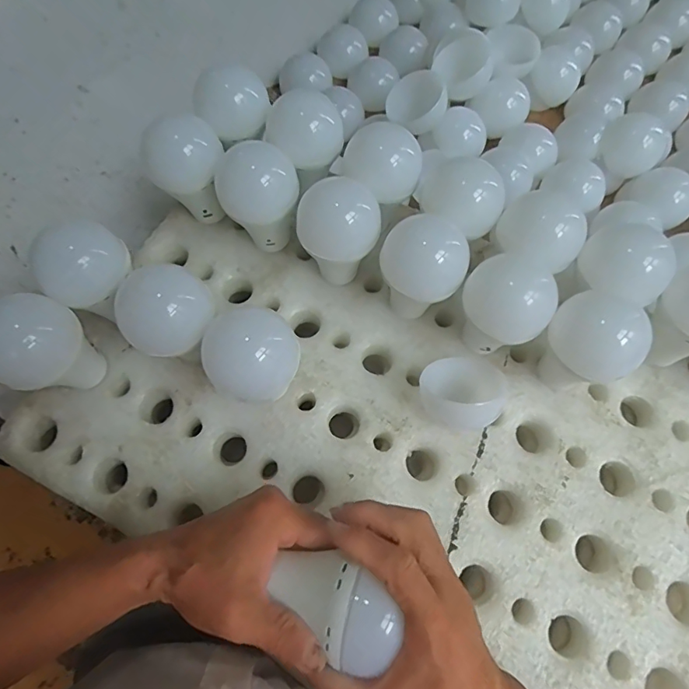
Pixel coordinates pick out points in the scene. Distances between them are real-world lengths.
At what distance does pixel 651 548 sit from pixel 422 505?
171mm

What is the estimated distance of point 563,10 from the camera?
1.975ft

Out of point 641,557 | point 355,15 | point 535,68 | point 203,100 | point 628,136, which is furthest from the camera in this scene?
point 355,15

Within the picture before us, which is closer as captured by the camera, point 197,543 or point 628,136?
point 197,543

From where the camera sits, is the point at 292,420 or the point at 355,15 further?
the point at 355,15

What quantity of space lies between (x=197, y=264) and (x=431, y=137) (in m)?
0.295

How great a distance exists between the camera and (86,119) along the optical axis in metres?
0.603

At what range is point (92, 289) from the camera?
13.78 inches

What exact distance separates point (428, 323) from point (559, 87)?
1.266ft

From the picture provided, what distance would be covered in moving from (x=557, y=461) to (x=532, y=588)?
0.095m

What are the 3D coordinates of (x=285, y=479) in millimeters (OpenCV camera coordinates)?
(-46, 105, 370)

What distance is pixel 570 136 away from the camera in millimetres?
539

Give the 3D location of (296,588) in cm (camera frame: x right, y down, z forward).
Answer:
(-2.9, 15.0, 29.3)

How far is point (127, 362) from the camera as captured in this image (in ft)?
1.308

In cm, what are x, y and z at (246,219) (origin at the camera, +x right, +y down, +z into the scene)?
(-7.8, -10.0, 38.2)

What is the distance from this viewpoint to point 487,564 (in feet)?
1.151

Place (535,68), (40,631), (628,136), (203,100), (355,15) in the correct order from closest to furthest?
(40,631), (203,100), (628,136), (535,68), (355,15)

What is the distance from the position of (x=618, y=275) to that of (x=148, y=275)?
341 mm

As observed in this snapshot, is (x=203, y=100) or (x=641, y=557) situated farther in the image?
(x=203, y=100)

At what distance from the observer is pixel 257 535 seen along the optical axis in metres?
0.274

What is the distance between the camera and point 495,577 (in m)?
0.349

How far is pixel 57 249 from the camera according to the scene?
13.15 inches

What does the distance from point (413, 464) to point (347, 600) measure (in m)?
0.173
